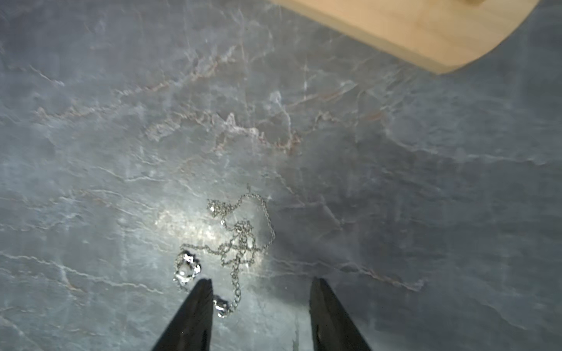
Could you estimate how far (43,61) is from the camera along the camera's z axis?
14.3cm

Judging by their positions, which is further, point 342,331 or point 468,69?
point 468,69

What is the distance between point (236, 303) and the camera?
0.139 meters

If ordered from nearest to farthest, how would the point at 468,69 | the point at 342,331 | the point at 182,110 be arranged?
the point at 342,331, the point at 468,69, the point at 182,110

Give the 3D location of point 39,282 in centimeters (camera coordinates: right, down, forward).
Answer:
(-15.3, 6.3, 15.8)

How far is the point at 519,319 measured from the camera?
12.0 centimetres

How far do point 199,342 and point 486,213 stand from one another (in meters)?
0.121

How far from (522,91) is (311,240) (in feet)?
0.341

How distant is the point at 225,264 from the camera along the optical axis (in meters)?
0.137

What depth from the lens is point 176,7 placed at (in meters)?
0.127

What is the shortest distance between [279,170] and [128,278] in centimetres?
10.6

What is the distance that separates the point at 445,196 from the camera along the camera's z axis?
4.68 inches

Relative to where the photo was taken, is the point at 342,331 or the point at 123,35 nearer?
the point at 342,331

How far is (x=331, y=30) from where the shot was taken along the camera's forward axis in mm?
117

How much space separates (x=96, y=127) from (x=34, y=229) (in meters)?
0.077

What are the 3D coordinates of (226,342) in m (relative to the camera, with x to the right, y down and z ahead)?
(-0.029, 0.080, 0.142)

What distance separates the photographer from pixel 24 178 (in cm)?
15.4
